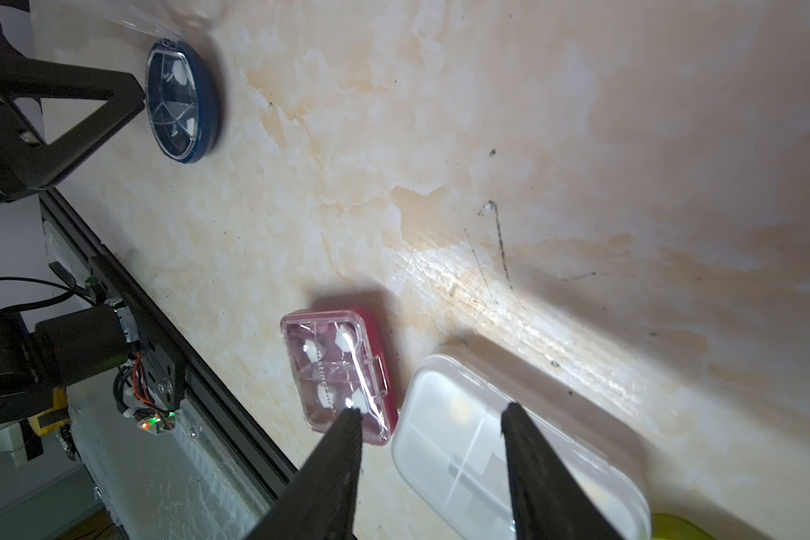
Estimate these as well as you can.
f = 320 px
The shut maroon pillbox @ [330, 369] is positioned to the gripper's left.
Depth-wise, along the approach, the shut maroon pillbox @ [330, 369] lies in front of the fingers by 6 cm.
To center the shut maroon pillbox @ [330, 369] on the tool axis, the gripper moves 6 cm left and 5 cm down.
